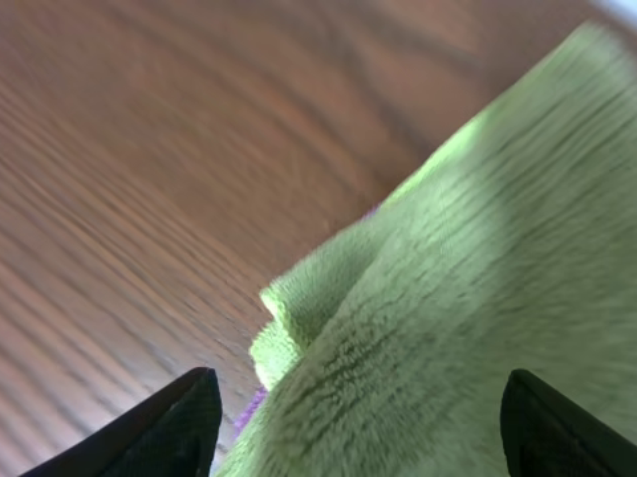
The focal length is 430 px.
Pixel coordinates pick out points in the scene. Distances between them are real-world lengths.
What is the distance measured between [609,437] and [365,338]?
0.332 ft

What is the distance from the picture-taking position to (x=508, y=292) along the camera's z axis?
6.58 inches

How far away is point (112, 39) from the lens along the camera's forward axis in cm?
20.9

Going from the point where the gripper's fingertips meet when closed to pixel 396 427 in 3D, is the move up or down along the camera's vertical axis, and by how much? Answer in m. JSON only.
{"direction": "down", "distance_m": 0.034}

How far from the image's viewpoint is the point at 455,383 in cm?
15.7

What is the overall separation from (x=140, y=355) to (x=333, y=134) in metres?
0.123

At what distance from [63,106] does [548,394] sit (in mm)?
221

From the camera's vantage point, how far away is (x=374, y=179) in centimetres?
18.7

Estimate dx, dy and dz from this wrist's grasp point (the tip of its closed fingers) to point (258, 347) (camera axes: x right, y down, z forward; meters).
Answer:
(-0.031, 0.008, 0.074)

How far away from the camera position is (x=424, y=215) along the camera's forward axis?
6.79 inches

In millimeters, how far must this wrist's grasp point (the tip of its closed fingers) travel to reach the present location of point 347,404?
61

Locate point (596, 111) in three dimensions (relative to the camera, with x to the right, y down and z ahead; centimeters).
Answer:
(13.1, -6.0, 19.0)

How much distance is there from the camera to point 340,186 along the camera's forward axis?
0.187 m

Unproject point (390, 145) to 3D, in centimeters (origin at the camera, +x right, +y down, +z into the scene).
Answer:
(3.2, -4.2, 19.0)

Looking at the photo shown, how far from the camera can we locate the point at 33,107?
0.668 feet

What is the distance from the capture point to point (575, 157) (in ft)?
0.604

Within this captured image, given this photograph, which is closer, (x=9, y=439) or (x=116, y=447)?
(x=116, y=447)

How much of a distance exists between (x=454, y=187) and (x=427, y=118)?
0.121 ft

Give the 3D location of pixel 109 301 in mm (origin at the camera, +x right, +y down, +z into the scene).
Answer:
(-85, 26, 184)

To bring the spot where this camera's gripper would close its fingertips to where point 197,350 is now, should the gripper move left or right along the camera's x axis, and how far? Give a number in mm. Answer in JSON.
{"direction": "left", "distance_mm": 56}

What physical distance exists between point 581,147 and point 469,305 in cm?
9.3

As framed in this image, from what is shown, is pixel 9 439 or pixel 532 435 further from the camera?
pixel 9 439

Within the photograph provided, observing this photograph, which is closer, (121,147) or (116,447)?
(116,447)

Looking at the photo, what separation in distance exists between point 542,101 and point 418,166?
6.8 cm

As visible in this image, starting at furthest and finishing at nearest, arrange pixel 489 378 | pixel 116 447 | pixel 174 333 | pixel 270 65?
pixel 270 65, pixel 174 333, pixel 489 378, pixel 116 447

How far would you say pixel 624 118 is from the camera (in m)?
0.189

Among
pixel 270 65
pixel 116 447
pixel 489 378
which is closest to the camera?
pixel 116 447
